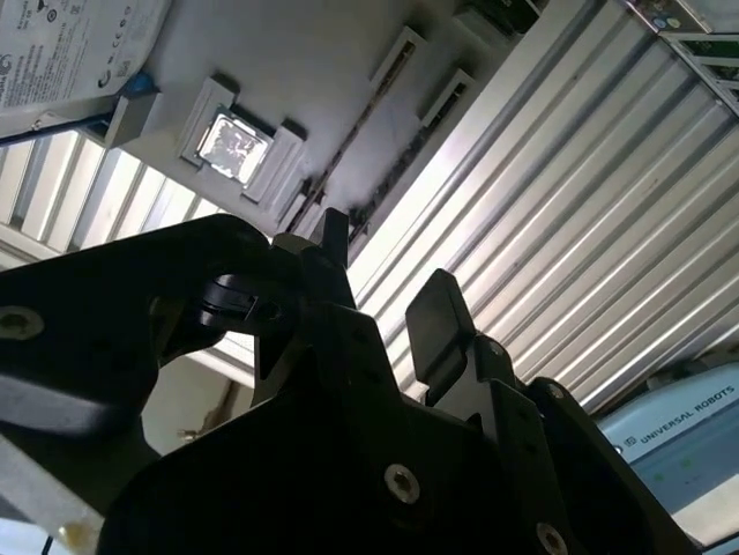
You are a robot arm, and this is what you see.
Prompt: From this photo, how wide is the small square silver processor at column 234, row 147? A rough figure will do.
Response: Close to 4 centimeters.

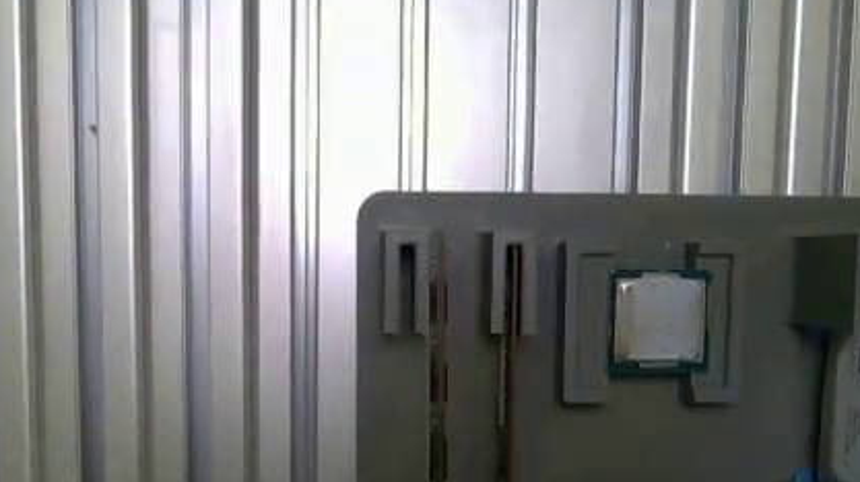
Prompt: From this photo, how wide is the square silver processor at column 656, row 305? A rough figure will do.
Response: Close to 3 centimeters.

